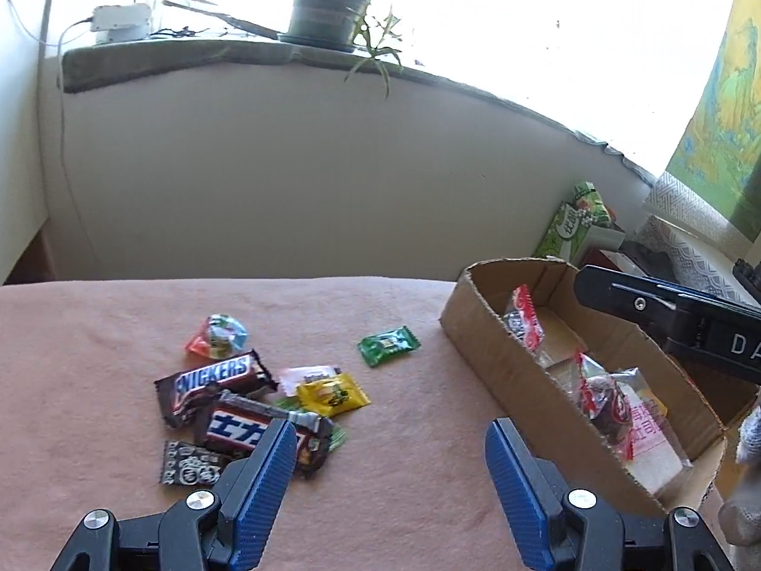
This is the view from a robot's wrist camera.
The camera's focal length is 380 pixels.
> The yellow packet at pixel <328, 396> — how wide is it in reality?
1.0 inches.
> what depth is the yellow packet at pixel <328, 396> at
9.4 inches.
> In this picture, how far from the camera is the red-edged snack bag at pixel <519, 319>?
10.2 inches.
